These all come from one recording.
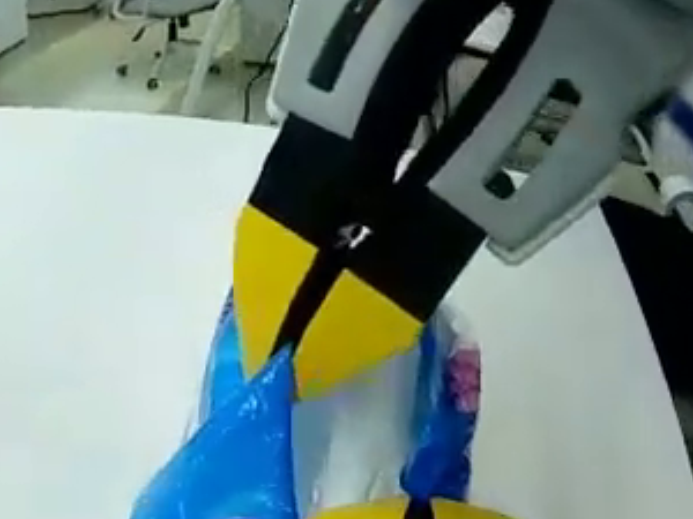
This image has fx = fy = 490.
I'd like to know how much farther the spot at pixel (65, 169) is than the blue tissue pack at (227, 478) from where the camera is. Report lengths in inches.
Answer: My estimate is 12.8 inches.
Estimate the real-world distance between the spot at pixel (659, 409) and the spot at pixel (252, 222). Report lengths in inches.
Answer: About 12.5 inches.
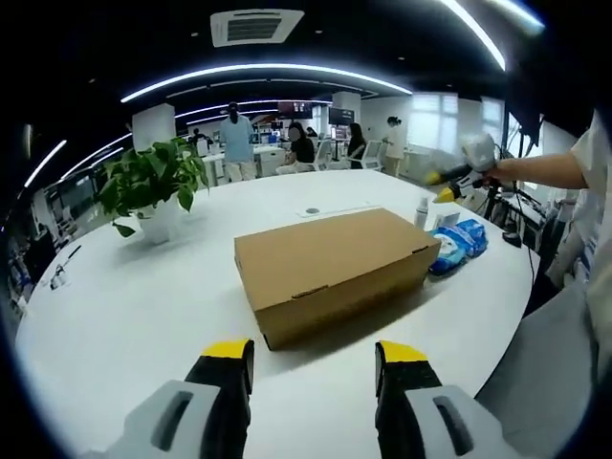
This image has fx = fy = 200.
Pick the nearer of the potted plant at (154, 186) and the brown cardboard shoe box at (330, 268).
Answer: The brown cardboard shoe box, I think.
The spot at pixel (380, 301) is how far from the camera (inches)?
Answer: I'd say 11.4 inches.
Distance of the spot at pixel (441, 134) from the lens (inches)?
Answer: Looks like 134.9 inches.
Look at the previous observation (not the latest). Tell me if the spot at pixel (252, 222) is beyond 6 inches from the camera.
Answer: no
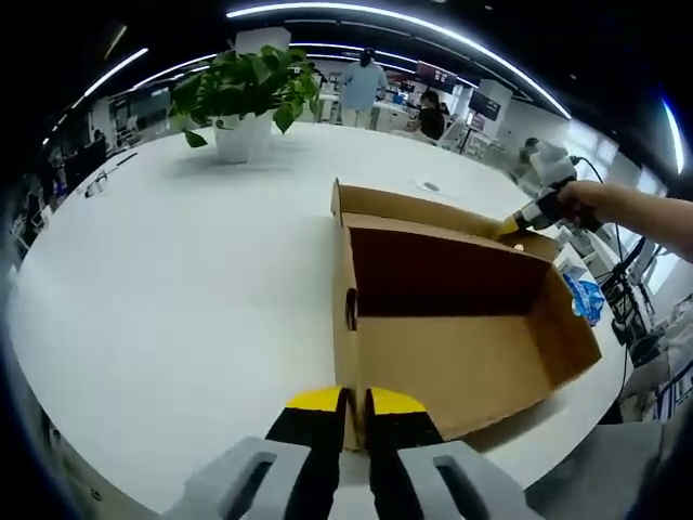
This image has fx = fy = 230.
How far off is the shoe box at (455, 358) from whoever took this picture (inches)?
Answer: Roughly 7.8 inches from the viewpoint.
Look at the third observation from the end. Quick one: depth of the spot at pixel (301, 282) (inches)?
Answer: Depth: 4.0 inches.
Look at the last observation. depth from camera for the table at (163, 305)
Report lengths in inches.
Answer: About 7.3 inches from the camera.
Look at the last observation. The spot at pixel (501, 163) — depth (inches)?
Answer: The depth is 90.1 inches.
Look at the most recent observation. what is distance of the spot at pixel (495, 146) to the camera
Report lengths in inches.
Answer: Approximately 83.3 inches.
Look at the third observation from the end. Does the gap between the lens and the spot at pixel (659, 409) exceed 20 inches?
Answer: no
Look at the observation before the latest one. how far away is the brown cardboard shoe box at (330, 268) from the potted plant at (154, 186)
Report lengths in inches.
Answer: Roughly 17.9 inches in a straight line.
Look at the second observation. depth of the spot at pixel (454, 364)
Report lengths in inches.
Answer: The camera is 7.6 inches from the spot at pixel (454, 364).
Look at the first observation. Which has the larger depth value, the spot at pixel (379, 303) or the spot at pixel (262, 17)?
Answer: It's the spot at pixel (262, 17).
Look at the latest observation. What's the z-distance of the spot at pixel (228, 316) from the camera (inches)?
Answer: Maybe 7.8 inches.
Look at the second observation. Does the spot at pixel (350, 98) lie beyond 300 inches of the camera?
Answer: no
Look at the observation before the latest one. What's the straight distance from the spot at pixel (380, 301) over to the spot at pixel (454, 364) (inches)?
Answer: My estimate is 6.1 inches.
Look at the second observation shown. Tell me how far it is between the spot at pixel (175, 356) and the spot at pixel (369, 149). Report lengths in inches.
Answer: roughly 128.6 inches
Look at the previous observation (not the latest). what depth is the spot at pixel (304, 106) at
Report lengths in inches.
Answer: I'd say 106.5 inches.
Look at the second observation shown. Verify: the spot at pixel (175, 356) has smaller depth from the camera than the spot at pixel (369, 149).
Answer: yes
